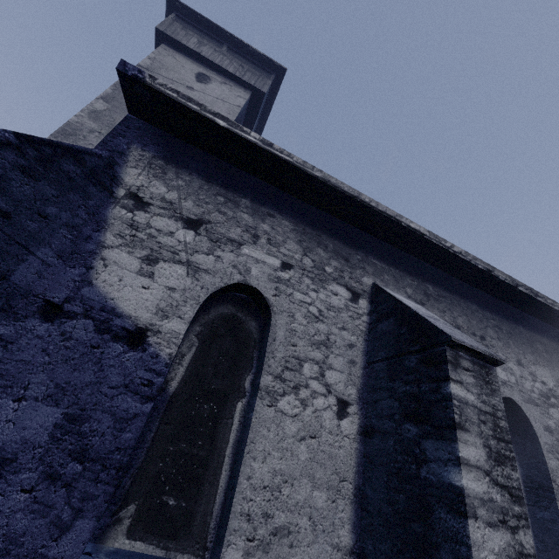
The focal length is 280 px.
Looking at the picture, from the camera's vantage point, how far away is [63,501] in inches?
82.6

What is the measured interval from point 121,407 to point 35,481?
0.69 m

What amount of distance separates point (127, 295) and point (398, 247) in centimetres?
415

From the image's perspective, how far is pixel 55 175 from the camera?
275cm

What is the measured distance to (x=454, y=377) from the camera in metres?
2.49

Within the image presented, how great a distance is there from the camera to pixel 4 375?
7.47ft

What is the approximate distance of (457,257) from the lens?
4.50 m

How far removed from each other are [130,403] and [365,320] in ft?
9.65

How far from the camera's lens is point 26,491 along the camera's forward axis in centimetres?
205

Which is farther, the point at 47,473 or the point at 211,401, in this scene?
the point at 211,401

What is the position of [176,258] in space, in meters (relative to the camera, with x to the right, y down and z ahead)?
(-1.20, -0.24, 3.26)

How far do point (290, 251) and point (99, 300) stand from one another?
235 centimetres

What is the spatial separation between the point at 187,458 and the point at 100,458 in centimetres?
80

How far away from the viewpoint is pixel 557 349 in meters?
5.32

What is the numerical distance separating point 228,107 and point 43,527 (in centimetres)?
978

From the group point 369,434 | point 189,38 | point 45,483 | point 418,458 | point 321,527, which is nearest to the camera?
point 45,483

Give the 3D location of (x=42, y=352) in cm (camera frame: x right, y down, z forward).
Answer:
(-206, 63, 243)

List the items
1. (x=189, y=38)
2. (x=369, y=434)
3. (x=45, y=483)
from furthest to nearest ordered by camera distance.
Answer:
1. (x=189, y=38)
2. (x=369, y=434)
3. (x=45, y=483)

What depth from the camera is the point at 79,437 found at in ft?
7.49

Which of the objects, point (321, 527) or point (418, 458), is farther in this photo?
point (321, 527)

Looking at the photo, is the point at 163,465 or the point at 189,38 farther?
the point at 189,38

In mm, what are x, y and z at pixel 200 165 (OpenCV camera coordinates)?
(-1129, -1628, 3992)

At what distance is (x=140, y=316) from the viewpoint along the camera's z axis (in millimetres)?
2844
